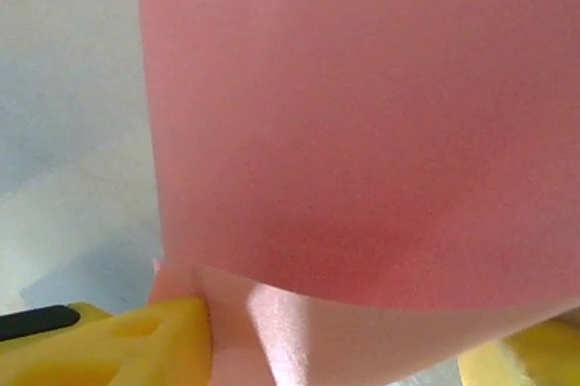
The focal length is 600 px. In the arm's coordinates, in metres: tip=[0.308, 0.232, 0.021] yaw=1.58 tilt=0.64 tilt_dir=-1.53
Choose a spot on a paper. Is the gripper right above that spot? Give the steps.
Paper: at (313, 350)
Going straight down, the gripper lands at: (344, 327)
Offset right in the image ≈ -0.003 m
Offset up in the image ≈ -0.004 m
Image right, in the arm's axes = (cos(yaw), sin(yaw)) = (cos(1.58), sin(1.58)) = (-0.009, 1.000)
Image up, in the arm's axes = (-sin(yaw), cos(yaw)) = (-1.000, -0.009)
Move = offset right × image right + offset up × image up = -0.003 × (-0.009, 1.000) + (-0.004) × (-1.000, -0.009) = (0.004, -0.003) m
Goal = tip + move = (0.308, 0.232) + (0.004, -0.003) = (0.312, 0.229) m
Distance to move = √(0.004² + (-0.003)²) = 0.005 m
Lined up (within 0.02 m)? 0.005 < 0.02, so yes
